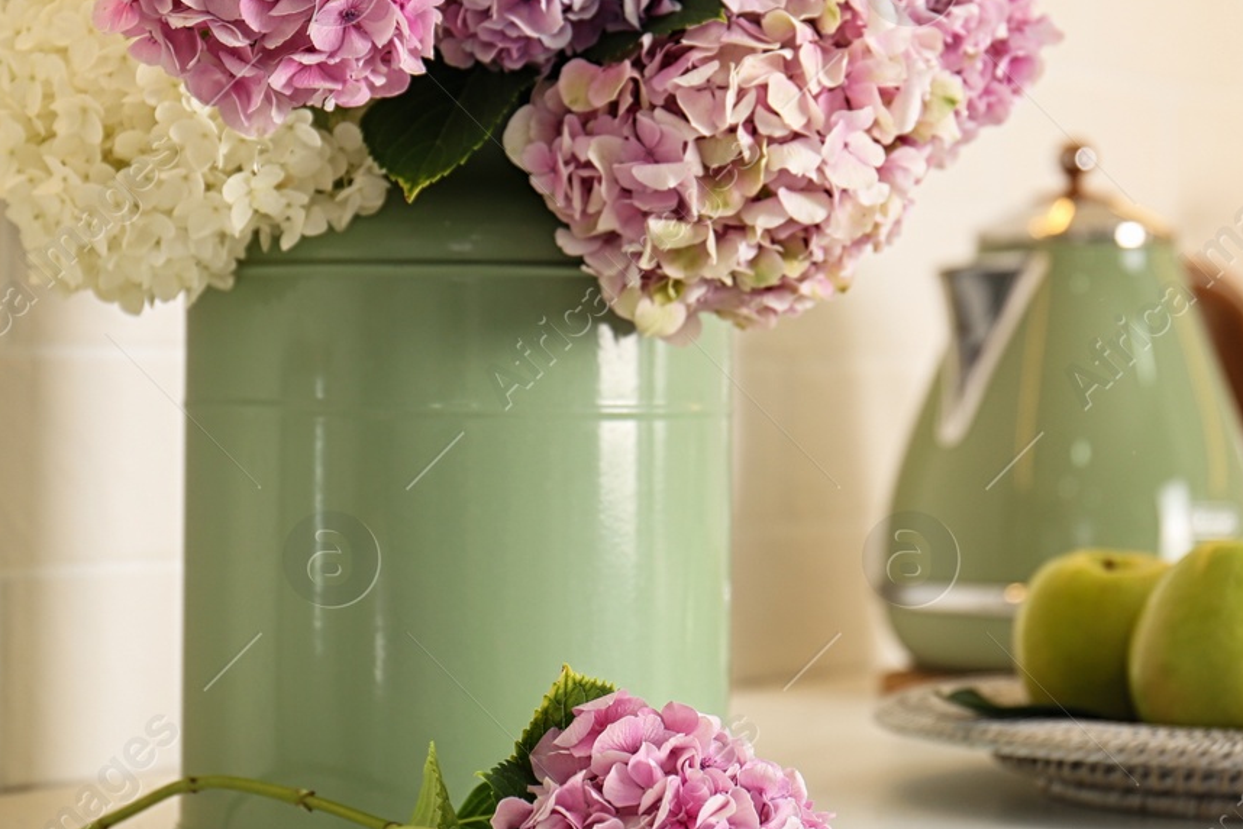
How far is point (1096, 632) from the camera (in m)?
0.957
